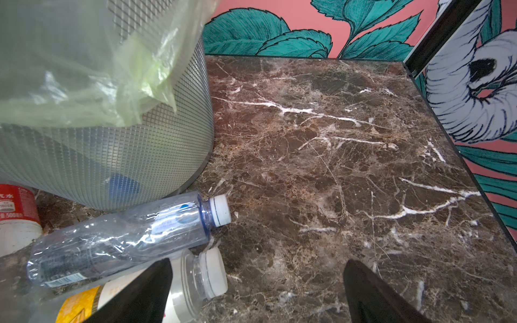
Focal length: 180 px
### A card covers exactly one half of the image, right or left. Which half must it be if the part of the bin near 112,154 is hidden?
left

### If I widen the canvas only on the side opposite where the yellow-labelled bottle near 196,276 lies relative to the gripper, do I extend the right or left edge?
right

